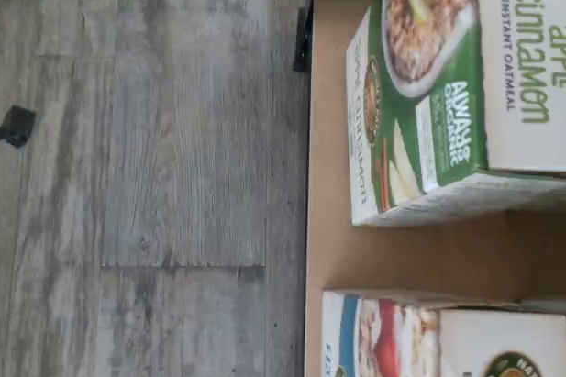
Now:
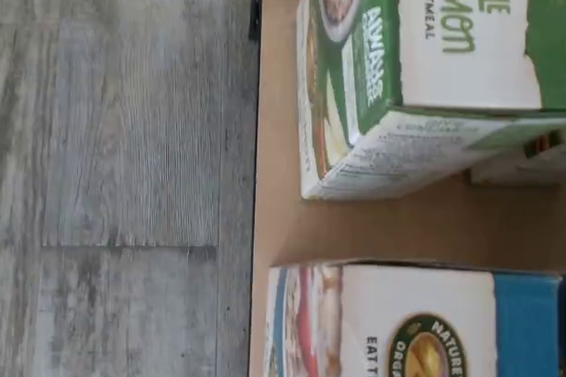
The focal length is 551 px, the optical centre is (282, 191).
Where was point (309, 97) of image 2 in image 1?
[368, 137]
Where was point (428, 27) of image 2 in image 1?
[509, 101]
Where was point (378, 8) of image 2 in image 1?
[464, 82]
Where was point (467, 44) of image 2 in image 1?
[542, 115]
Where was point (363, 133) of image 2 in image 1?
[442, 185]
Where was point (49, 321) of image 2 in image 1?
[109, 338]
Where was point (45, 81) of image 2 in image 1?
[102, 110]
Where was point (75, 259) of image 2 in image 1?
[132, 279]
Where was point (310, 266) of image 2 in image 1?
[398, 305]
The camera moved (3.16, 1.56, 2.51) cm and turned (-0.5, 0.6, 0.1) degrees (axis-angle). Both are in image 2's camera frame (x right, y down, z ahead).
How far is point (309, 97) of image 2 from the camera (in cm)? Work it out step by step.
In image 1: (368, 137)
Lens distortion: small
Corrected for the turn = (368, 137) rotated by (0.5, -0.6, -0.1) degrees = (362, 132)
Disparity in x = 362 - 309 = 53 px
Pixels from centre = 362 - 282 = 80 px
Depth = (focal length · move right - pixels from centre · move ahead) / disparity = (551 · 3.16 - 80 · 2.51) / 53 = (1741.16 - 200.8) / 53 = 1540.36 / 53 = 29.1 cm
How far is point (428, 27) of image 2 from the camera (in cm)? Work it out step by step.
In image 1: (509, 101)
Lens distortion: small
Corrected for the turn = (509, 101) rotated by (0.5, -0.6, -0.1) degrees = (502, 96)
Disparity in x = 502 - 428 = 74 px
Pixels from centre = 502 - 282 = 220 px
Depth = (focal length · move right - pixels from centre · move ahead) / disparity = (551 · 3.16 - 220 · 2.51) / 74 = (1741.16 - 552.2) / 74 = 1188.96 / 74 = 16.1 cm
